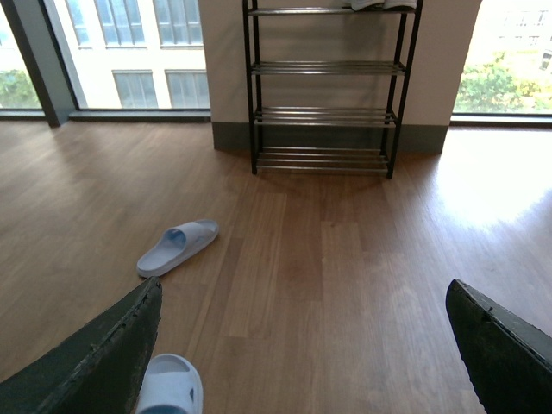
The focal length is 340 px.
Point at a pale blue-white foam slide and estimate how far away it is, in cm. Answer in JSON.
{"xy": [181, 241], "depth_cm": 86.9}
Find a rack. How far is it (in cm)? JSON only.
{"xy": [299, 159], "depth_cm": 136.3}
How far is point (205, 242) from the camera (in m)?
0.908
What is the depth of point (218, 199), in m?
1.130
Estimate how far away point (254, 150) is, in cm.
128.2
